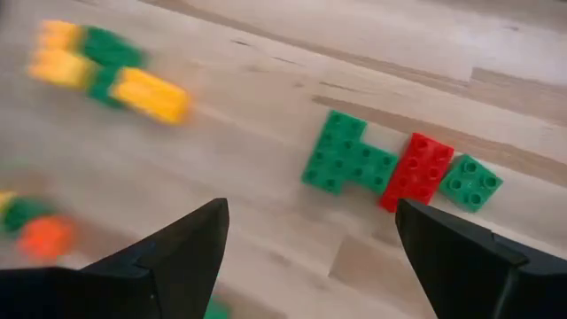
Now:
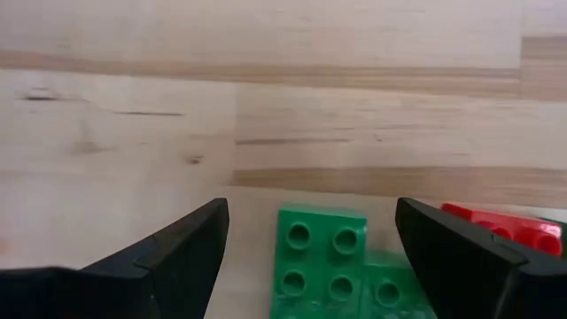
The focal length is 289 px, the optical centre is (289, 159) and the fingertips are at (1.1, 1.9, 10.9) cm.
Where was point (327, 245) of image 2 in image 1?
[347, 125]
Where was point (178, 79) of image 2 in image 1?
[303, 48]
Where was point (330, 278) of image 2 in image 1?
[343, 139]
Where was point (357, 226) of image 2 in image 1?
[361, 122]
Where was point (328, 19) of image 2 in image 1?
[377, 36]
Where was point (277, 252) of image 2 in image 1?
[325, 124]
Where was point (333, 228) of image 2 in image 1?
[351, 120]
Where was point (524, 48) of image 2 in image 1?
[474, 73]
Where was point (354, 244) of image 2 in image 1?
[357, 128]
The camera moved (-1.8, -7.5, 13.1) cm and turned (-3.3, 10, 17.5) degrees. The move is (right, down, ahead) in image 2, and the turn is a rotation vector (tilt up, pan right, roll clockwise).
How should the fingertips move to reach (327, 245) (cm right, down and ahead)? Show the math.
Same point in image 1: (347, 125)
Lens distortion: small
Without the rotation = (347, 125) rotated by (3.3, -10, -17.5) degrees = (282, 101)
Parallax in y = 101 - 245 = -144 px
Pixels from centre = 101 - 159 = -58 px
Depth = (focal length * move down - pixels from centre * move ahead) / parallax = (289 * (-7.5) - (-58) * 13.1) / (-144) = (-2167.5 - (-759.8)) / (-144) = -1407.7 / (-144) = 9.8 cm
Right of the camera = (x - centre x) * depth / focal length = (327 - 289) * 9.8 / 289 = 1.3 cm
Down from the camera = (y - centre y) * depth / focal length = (245 - 159) * 9.8 / 289 = 2.9 cm
From the fingertips = (right, down, depth) - fingertips = (1.3, 2.9, 9.8) - (1.1, 1.9, 10.9) = (0.2, 1.0, -1.1) cm
Would closing now pinch that exact spot? yes
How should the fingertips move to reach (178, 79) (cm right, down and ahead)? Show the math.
Same point in image 1: (303, 48)
Lens distortion: small
Without the rotation = (303, 48) rotated by (3.3, -10, -17.5) degrees = (215, 35)
Parallax in y = 35 - 79 = -44 px
Pixels from centre = 35 - 159 = -124 px
Depth = (focal length * move down - pixels from centre * move ahead) / parallax = (289 * (-7.5) - (-124) * 13.1) / (-44) = (-2167.5 - (-1624.4)) / (-44) = -543.1 / (-44) = 12.3 cm
Right of the camera = (x - centre x) * depth / focal length = (178 - 289) * 12.3 / 289 = -4.7 cm
Down from the camera = (y - centre y) * depth / focal length = (79 - 159) * 12.3 / 289 = -3.4 cm
From the fingertips = (right, down, depth) - fingertips = (-4.7, -3.4, 12.3) - (1.1, 1.9, 10.9) = (-5.8, -5.3, 1.4) cm
Would closing now pinch that exact spot? no
